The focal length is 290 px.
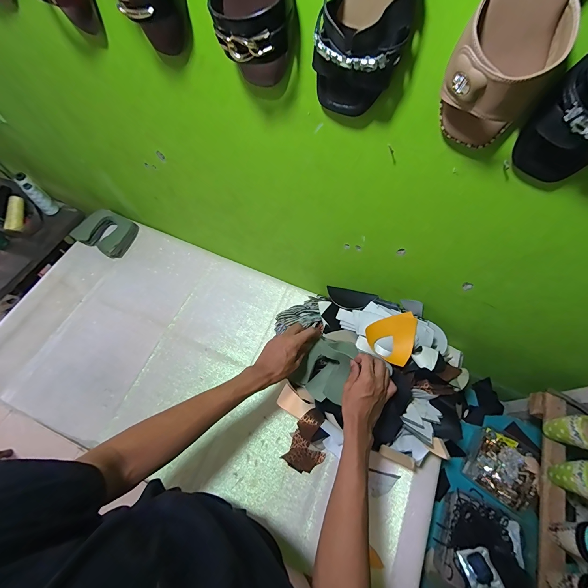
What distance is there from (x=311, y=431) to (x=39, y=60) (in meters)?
0.940

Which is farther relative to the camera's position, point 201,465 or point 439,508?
point 439,508

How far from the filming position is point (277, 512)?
25.19 inches

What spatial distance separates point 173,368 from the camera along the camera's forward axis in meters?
0.769

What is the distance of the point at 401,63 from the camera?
0.325 m

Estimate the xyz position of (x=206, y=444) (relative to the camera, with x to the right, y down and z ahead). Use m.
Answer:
(-0.208, 0.357, 0.691)

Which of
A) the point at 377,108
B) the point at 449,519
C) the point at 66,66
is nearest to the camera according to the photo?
the point at 377,108

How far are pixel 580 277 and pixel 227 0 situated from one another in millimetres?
628

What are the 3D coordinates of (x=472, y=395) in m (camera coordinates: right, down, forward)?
(0.537, 0.307, 0.881)

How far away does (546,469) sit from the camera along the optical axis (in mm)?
589

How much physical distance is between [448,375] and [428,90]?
540 millimetres

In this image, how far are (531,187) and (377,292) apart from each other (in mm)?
399

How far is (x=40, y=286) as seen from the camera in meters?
0.844

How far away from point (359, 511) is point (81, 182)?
1.184m

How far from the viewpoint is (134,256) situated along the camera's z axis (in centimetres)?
92.4

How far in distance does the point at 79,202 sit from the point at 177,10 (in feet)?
3.261

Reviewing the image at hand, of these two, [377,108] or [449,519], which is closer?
[377,108]

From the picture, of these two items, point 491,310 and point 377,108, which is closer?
point 377,108

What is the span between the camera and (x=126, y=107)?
58.0 centimetres

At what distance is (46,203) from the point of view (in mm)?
949

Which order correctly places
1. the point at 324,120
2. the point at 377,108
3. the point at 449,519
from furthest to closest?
the point at 449,519 → the point at 324,120 → the point at 377,108

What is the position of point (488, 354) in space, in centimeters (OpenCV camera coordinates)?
(53.1, 16.6, 79.6)

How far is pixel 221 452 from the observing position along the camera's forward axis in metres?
0.692
